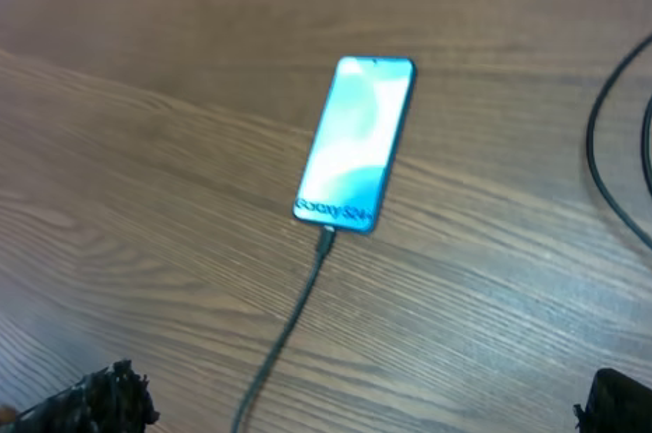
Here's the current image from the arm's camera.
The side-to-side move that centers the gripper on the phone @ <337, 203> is 0.028 m left.
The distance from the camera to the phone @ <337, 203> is 0.378 m.
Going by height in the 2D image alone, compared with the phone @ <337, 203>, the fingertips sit lower.
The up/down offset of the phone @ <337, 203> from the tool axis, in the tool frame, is 0.070 m down.
